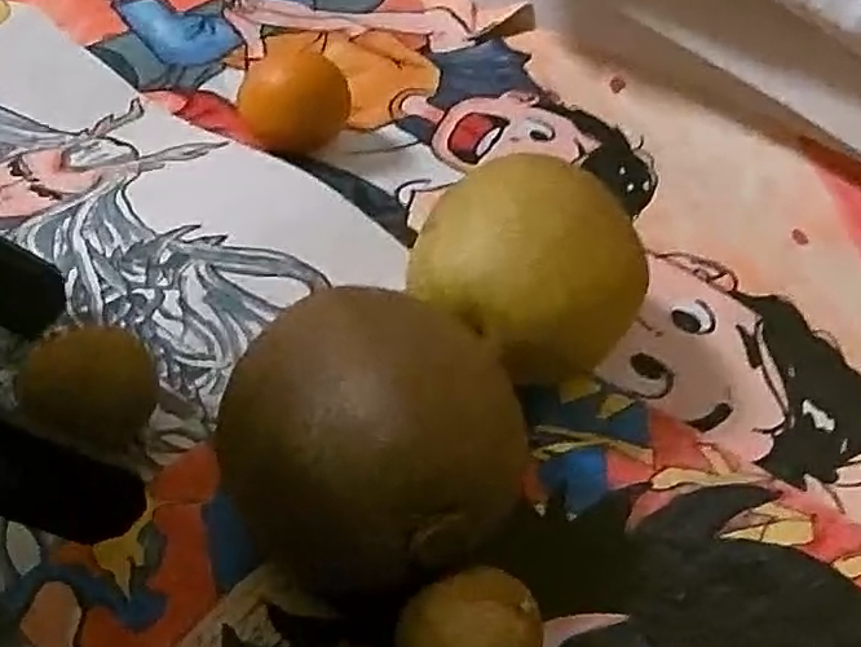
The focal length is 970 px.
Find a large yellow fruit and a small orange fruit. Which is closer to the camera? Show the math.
Large yellow fruit: pixel (530, 254), depth ~ 20.7 cm
Small orange fruit: pixel (292, 102), depth ~ 28.0 cm
Comparison: 20.7 < 28.0
Closer to the camera: large yellow fruit
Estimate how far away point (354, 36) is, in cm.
35.9
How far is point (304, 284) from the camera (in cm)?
24.8
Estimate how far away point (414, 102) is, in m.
0.334
